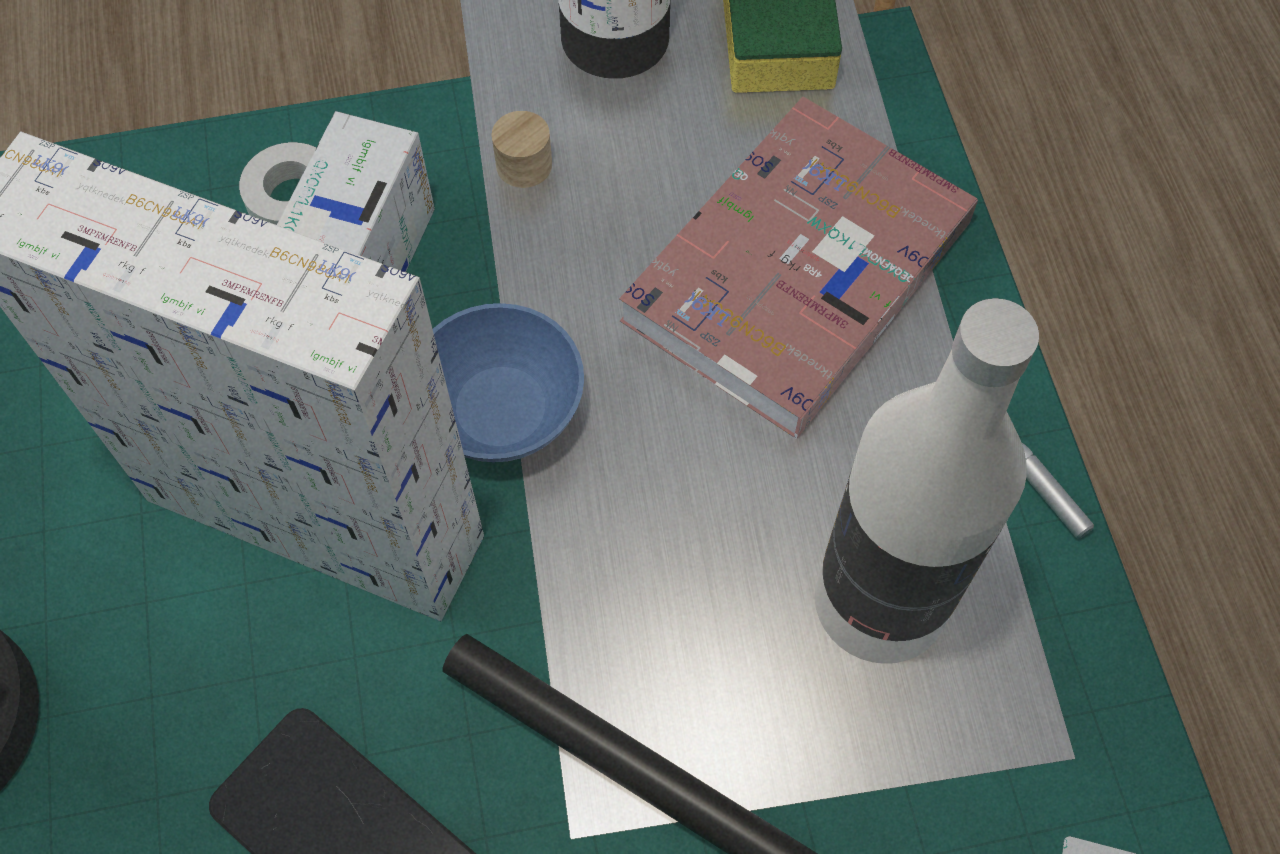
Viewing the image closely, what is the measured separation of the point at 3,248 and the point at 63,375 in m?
0.120

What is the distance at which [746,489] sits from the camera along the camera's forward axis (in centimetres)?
85.2

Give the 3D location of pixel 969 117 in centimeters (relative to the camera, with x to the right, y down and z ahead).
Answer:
(48.9, -45.9, 213.5)

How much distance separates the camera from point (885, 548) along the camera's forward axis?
672 mm

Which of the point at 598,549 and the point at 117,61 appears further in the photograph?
the point at 117,61

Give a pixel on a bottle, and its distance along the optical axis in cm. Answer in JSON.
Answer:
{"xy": [928, 494], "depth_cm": 62.5}

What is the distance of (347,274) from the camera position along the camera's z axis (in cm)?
58.9

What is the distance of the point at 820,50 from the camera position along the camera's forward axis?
95.1 centimetres

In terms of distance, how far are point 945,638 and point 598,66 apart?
0.450 meters

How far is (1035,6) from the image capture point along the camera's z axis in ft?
7.322

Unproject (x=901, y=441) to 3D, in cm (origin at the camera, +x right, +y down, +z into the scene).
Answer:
(11.4, 0.6, 62.6)

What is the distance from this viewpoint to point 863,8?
223.0 cm

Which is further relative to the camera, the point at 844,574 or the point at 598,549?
the point at 598,549

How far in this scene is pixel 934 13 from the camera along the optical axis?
222.5cm

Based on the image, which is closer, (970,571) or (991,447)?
(991,447)

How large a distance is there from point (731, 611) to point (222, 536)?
299 millimetres

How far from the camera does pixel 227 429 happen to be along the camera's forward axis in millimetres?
672

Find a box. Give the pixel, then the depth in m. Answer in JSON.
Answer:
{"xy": [243, 371], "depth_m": 0.598}

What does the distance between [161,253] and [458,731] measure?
1.058 feet
